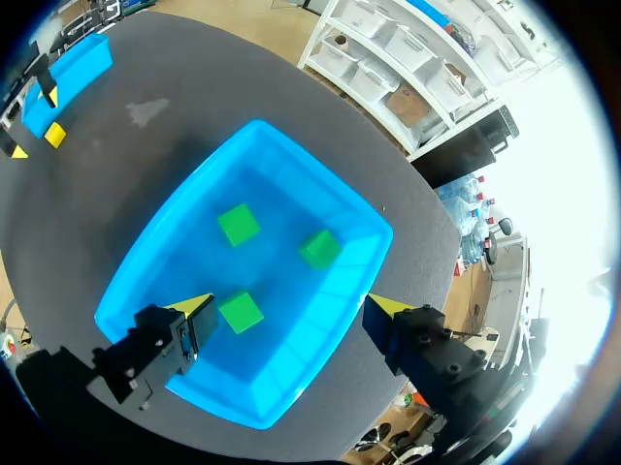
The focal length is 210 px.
1. Is the green cube at x=238, y=223's width bigger than 2 in? Return a boolean.
False
